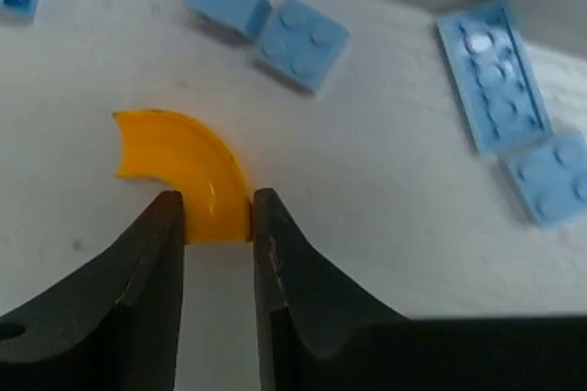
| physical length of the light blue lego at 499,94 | 3.2 centimeters |
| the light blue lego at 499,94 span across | 1.6 centimeters |
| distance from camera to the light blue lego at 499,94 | 14.3 centimeters |
